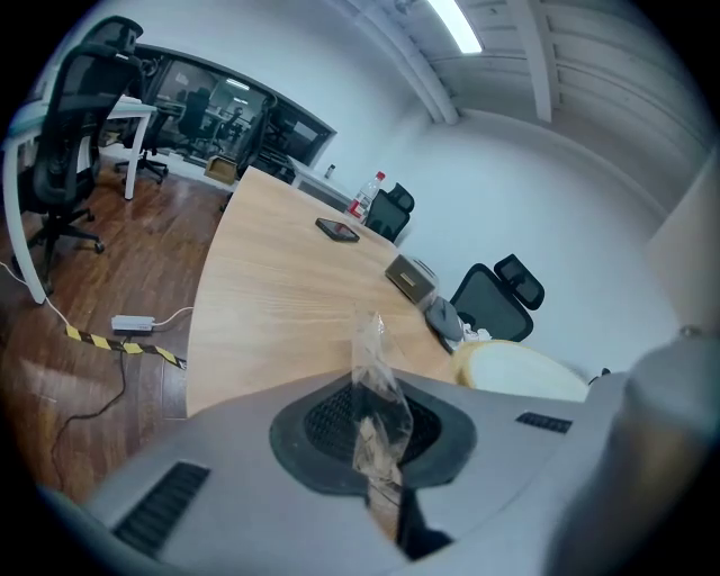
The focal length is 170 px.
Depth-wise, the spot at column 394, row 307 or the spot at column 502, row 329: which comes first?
The spot at column 394, row 307
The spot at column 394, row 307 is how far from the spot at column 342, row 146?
102.1 inches
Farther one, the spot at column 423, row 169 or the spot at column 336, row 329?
The spot at column 423, row 169
